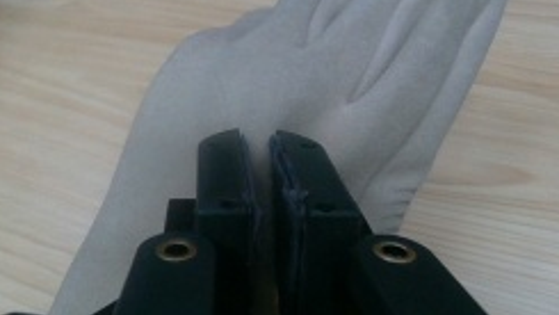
**Question:** From this vantage point, how far off is the spot at [254, 92]?
a: 16.0 inches
b: 4.5 inches
c: 30.0 inches
d: 8.5 inches
**Answer:** b

**Question:** The carried glove near [318, 74] and the spot at [487, 117]: distance?
a: 3.3 inches
b: 6.6 inches
**Answer:** b

**Question:** Estimate the distance from the camera to the carried glove near [318, 74].
a: 6.9 inches
b: 4.4 inches
c: 2.8 inches
d: 11.0 inches
**Answer:** b

**Question:** From where this photo was taken, how far away is the spot at [87, 94]?
a: 5.1 inches
b: 10.3 inches
**Answer:** b

**Question:** What depth would a depth sensor at the camera report for the spot at [487, 117]?
a: 6.7 inches
b: 9.9 inches
**Answer:** b

**Question:** What's the depth to the spot at [165, 186]?
a: 2.5 inches
b: 1.1 inches
c: 5.3 inches
d: 11.6 inches
**Answer:** c

**Question:** Find the distance between the spot at [83, 65] and the camera.
a: 7.3 inches
b: 16.0 inches
c: 10.8 inches
**Answer:** c

